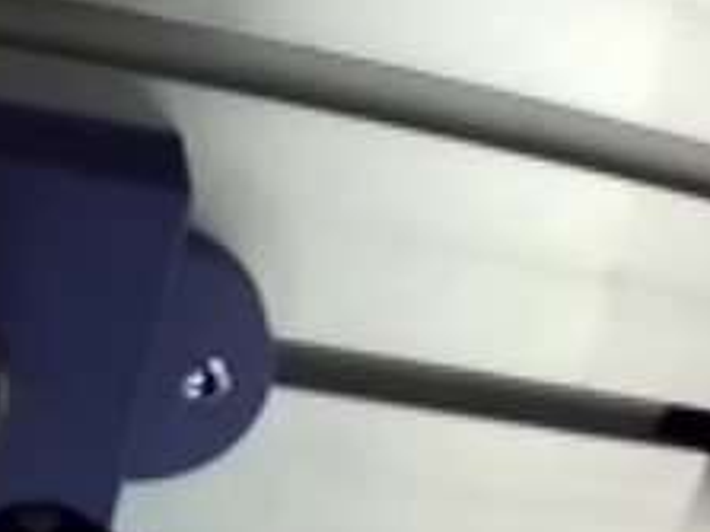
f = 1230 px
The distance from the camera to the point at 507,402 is 0.229 m.
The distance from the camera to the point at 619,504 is 0.238 m.
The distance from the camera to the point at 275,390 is 0.213 m.
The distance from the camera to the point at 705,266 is 0.218 m.
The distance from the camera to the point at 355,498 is 0.225 m.
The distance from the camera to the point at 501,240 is 0.208 m.
